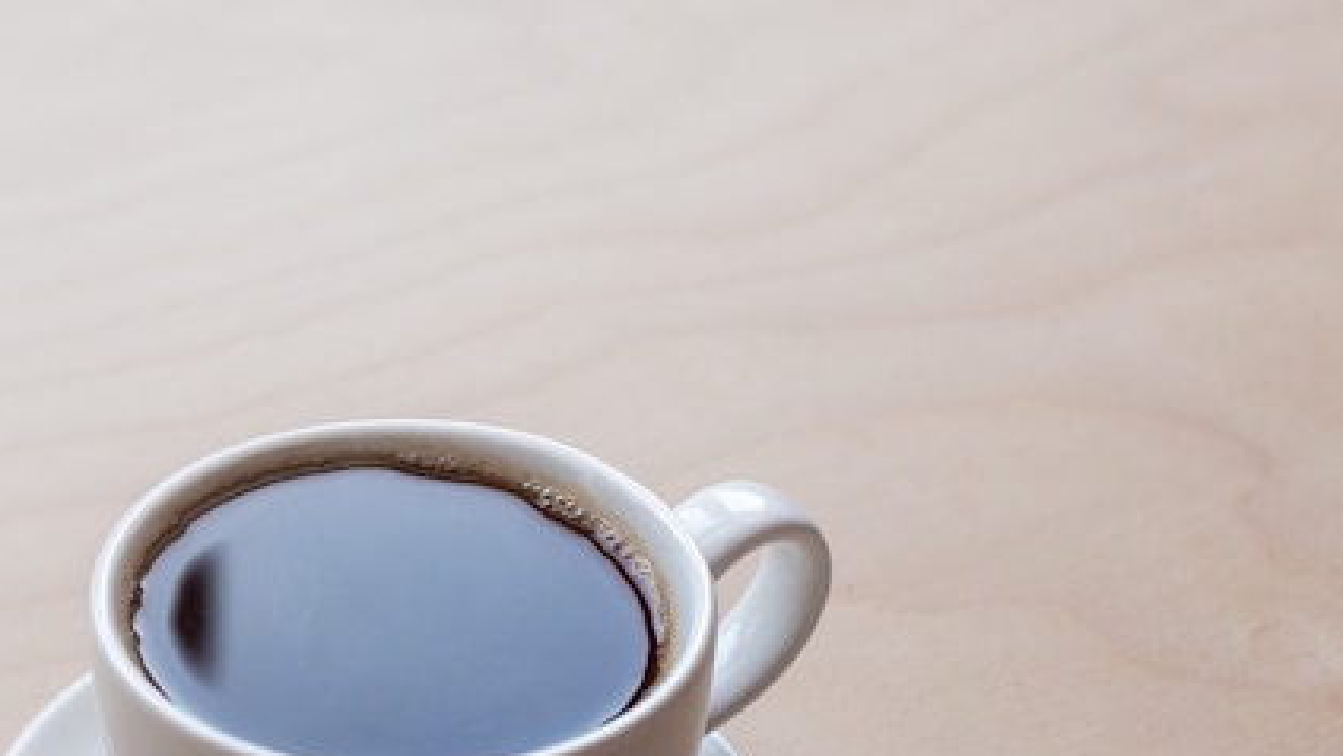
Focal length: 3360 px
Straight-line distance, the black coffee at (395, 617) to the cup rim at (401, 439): 1.8 inches.
